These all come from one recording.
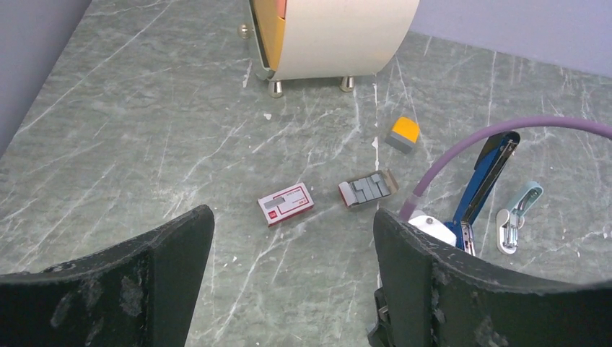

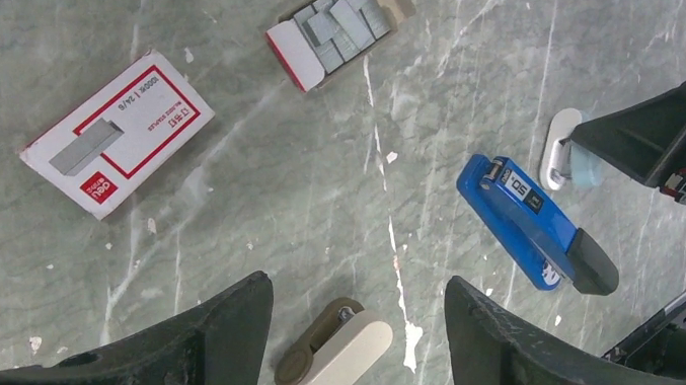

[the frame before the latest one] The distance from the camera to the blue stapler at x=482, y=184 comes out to 0.41 m.
